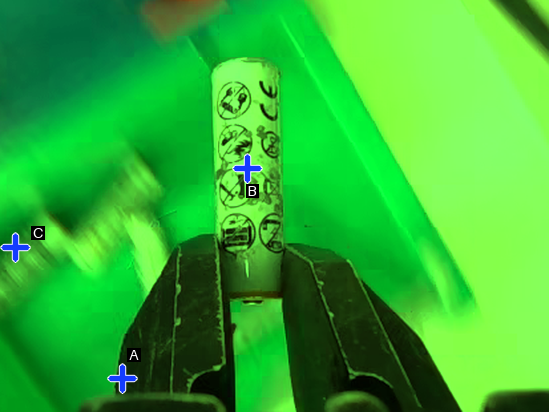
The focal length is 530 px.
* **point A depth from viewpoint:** 6.0 centimeters.
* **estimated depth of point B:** 10.2 centimeters.
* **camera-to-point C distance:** 18.7 centimeters.
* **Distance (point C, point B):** 12.8 centimeters.
